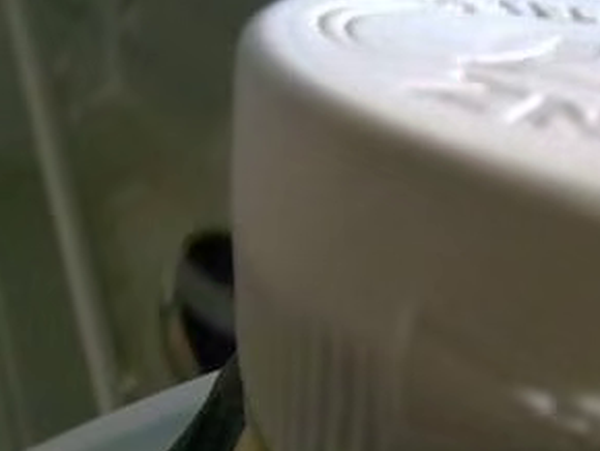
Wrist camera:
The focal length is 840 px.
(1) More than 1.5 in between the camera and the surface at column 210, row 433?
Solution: yep
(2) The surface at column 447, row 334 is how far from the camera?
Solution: 6.2 cm
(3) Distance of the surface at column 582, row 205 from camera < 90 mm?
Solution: yep
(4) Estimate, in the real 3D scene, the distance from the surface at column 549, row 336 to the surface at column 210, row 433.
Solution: 3.2 cm
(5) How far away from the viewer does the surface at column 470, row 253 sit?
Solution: 6.1 cm
